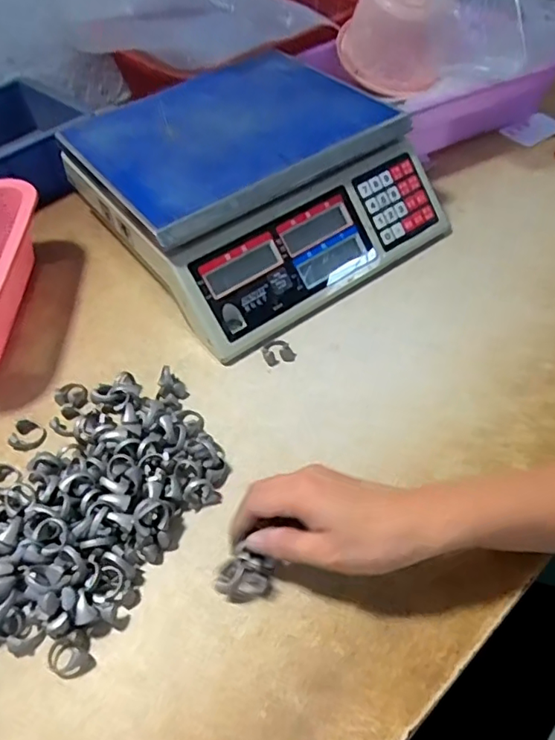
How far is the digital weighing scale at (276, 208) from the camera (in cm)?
57.0
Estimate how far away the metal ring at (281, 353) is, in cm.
48.8
